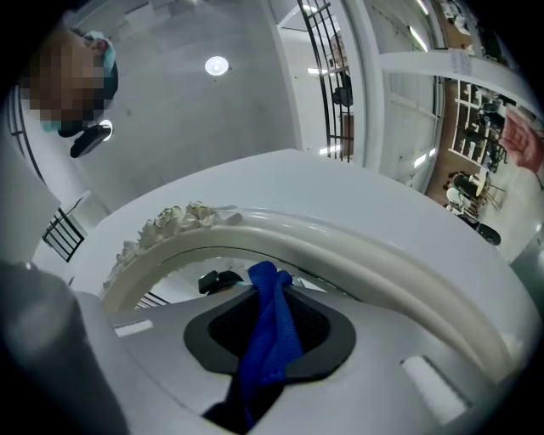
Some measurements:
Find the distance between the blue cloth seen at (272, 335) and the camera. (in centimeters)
Roughly 7.9 centimeters.
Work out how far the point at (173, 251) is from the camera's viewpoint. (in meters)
Roughly 0.182 meters.
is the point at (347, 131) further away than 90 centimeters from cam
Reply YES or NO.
YES.
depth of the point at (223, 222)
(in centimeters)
Roughly 16.1 centimeters.
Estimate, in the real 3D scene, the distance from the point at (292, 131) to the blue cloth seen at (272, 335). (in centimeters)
Roughly 428.2 centimeters.
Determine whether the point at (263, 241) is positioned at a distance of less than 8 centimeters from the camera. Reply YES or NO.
NO.
